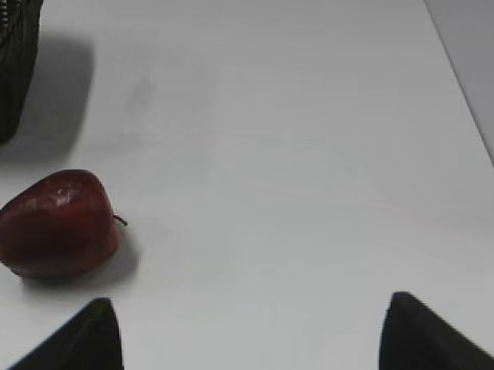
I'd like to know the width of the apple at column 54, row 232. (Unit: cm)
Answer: 7.3
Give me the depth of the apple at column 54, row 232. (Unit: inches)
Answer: 12.2
